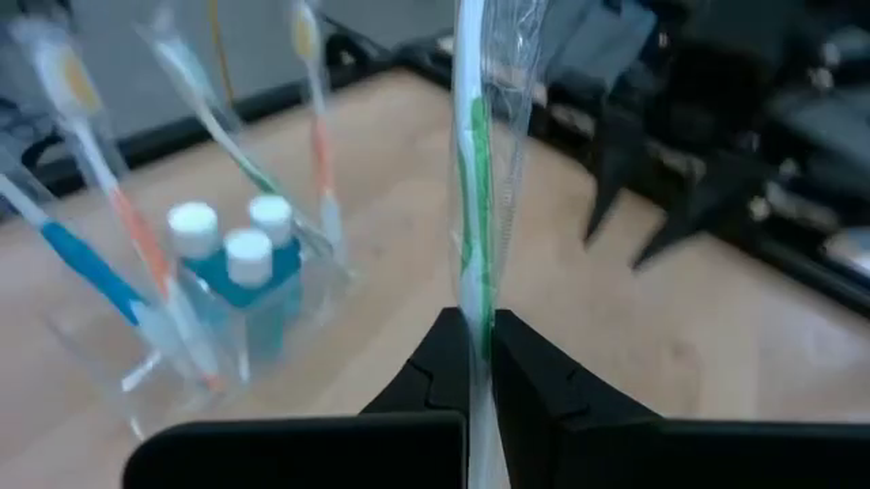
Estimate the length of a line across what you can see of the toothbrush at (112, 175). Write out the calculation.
Actual size ~ 18.7 cm
Opposite edges: (46, 43), (219, 389)
Size in the image = sqrt((219 - 46)**2 + (389 - 43)**2) = 387 px
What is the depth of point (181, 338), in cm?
22.2
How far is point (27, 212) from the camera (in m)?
0.18
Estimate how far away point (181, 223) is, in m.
0.22
